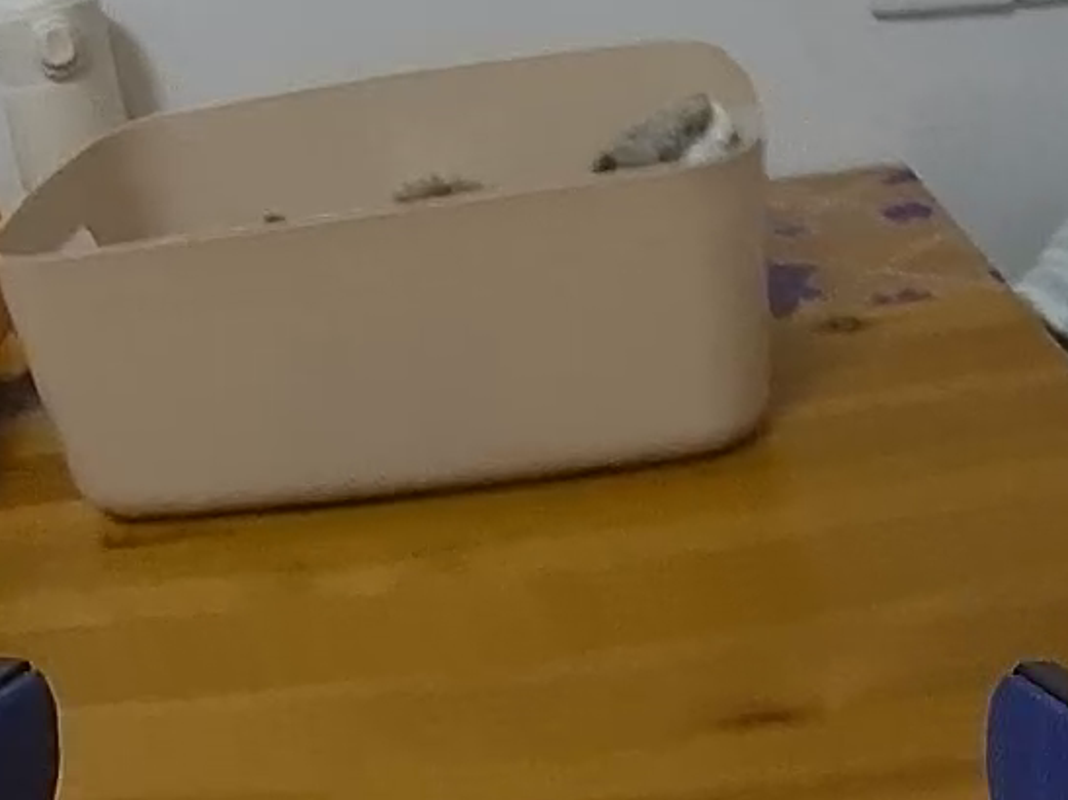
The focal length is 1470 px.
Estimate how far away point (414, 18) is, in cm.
79.2
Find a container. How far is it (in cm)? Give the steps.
Pixel: (241, 319)
Edge pixels: (19, 330), (763, 237)
Size in the image = sqrt((763 - 19)^2 + (330 - 237)^2) = 750 px
Real size: about 27.1 cm
Depth = focal length * real size / size in the image = 1470 * 27.1 / 750 = 53.1 cm
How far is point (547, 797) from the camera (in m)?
0.38
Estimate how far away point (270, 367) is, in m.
0.51
